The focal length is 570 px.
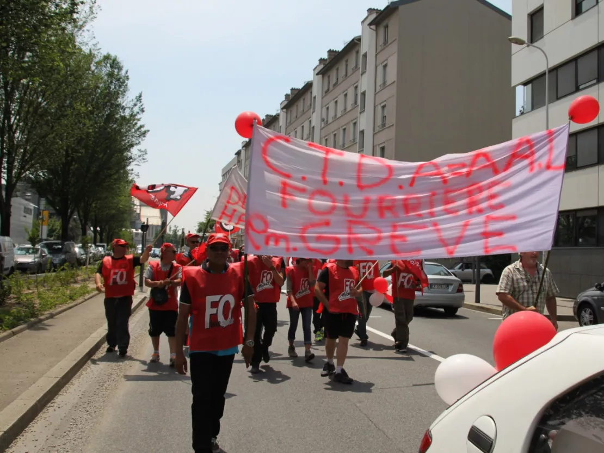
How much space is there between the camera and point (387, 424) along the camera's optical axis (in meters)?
5.41

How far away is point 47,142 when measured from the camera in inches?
909

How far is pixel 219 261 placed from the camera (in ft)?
15.0

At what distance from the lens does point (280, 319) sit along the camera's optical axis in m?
14.3

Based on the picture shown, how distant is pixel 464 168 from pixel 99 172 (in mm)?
36375

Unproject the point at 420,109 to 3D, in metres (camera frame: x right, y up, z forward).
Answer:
(7.94, 7.81, 37.84)

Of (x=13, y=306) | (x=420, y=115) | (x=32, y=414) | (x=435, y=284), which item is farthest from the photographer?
(x=420, y=115)

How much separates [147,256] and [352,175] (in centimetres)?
507

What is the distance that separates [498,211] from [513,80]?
24383 millimetres

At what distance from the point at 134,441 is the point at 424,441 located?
3.38 m

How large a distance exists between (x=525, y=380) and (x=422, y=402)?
452cm

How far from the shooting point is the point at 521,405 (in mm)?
1976

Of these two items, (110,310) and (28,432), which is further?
(110,310)

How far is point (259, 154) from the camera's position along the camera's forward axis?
435 cm

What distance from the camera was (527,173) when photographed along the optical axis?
163 inches

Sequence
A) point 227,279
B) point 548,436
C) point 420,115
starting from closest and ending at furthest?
point 548,436 → point 227,279 → point 420,115

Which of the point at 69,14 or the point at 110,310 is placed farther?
the point at 69,14

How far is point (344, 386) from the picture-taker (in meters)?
7.02

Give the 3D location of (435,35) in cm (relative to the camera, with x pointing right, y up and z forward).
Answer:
(904, 1302, 3850)

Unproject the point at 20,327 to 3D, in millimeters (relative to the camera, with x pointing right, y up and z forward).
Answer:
(-5098, -1823, 10258)

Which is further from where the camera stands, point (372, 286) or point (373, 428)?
point (372, 286)

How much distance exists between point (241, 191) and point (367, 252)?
19.2 ft

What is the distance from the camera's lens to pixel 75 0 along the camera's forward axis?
46.1ft
